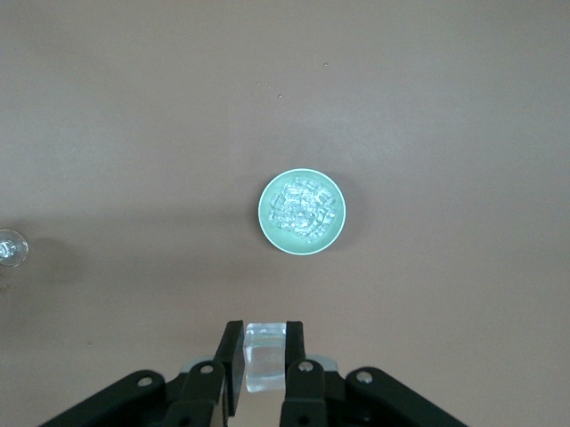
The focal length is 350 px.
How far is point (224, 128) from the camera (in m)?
0.569
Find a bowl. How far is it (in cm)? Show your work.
Location: (283, 239)
Edges: (258, 211), (346, 211)
Apparent size = 346 - 258 = 88 px
True size ≈ 13.7 cm
Depth = focal length · true size / apparent size = 350 · 13.7 / 88 = 54.5 cm
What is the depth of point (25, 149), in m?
0.584
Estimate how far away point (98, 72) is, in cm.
56.3
